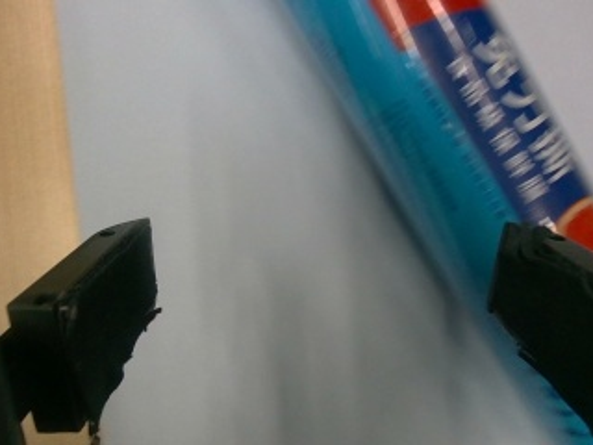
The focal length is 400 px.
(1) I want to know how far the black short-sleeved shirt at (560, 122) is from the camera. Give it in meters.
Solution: I don't see a black short-sleeved shirt.
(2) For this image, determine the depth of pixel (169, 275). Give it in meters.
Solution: Roughly 0.173 metres
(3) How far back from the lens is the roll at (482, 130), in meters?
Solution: Roughly 0.128 metres
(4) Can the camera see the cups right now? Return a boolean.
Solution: False
